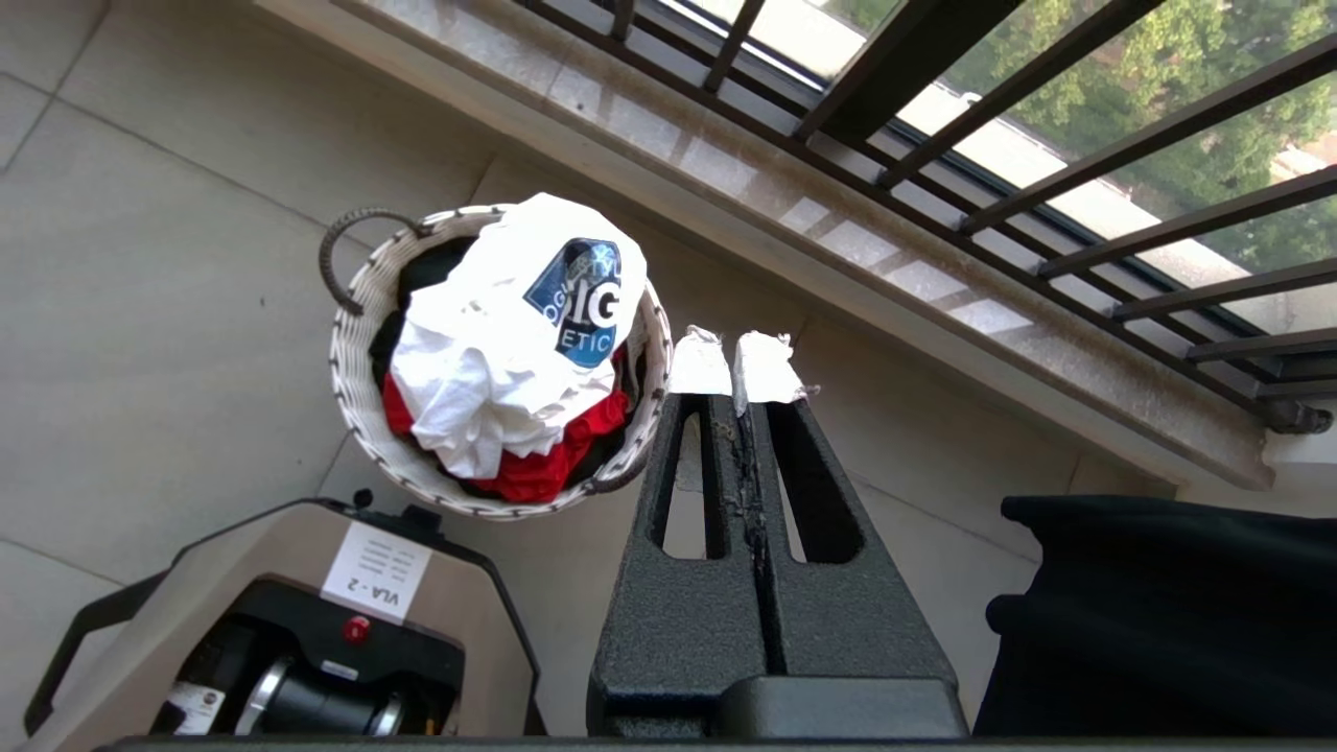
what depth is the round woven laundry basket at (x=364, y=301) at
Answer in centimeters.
~80.2 centimeters
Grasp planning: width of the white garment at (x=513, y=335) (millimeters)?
~211 millimeters
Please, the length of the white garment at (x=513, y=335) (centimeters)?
~30.9 centimeters
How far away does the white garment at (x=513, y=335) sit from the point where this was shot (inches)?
~26.6 inches
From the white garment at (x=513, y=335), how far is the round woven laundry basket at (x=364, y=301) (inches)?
~9.8 inches
